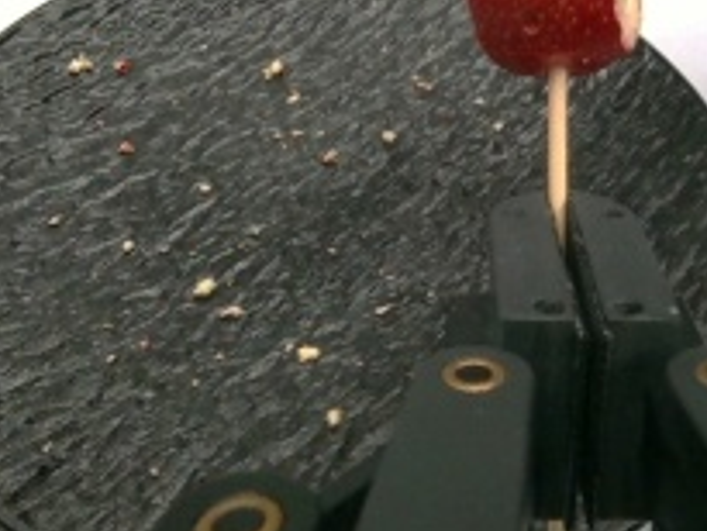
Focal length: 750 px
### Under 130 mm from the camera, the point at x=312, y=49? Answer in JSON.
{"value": false}

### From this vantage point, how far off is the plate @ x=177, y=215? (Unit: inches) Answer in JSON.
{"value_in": 7.6}

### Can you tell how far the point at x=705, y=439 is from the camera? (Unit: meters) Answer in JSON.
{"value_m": 0.061}

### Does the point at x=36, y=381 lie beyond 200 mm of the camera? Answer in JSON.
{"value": false}

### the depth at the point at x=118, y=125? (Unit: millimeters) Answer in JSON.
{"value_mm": 207}

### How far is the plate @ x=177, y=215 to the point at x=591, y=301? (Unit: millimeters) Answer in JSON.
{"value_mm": 133}

